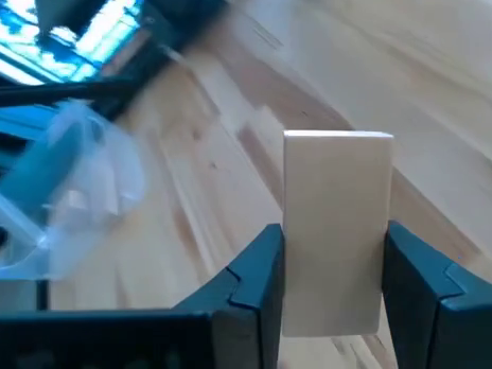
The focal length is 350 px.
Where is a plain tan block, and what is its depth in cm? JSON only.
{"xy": [338, 226], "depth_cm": 9.3}
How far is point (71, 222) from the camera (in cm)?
42.2
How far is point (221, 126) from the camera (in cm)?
37.3
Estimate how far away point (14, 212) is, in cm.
47.1
